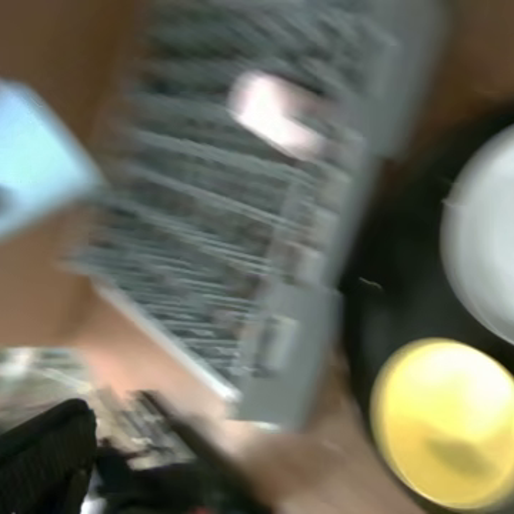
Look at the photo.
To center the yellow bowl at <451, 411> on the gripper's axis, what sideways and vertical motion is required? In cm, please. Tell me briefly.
It's 11.7 centimetres right and 21.3 centimetres down.
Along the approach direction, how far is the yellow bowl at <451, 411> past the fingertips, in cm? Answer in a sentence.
Along the tool axis, the yellow bowl at <451, 411> sits beyond the tool tip by 23.2 centimetres.
